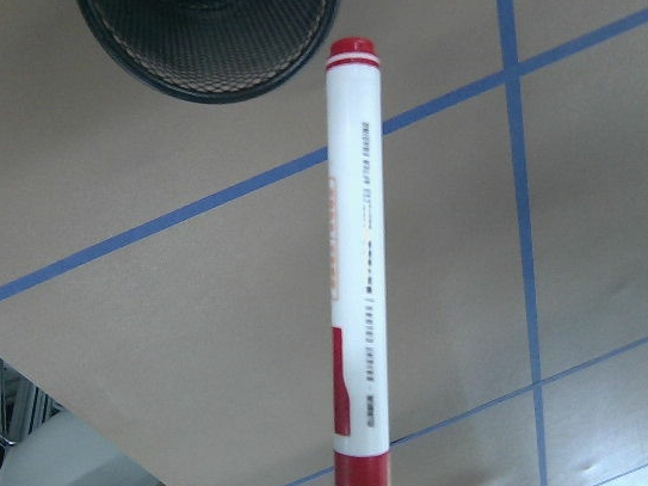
- The surface at 41,301 — depth? Use centimetres. Digits only.
= 40.0
- How far from the camera would you say the surface at 603,177 is? Use centimetres. Digits only.
= 44.5
- Can you tell how far the surface at 338,462 is from the camera? Use centimetres. Digits only.
= 14.7
- Who is nearer to the camera, the surface at 364,468 or the surface at 505,194?
= surface at 364,468
- What distance is the surface at 629,109 from the camera at? Use centimetres. Digits only.
= 40.4
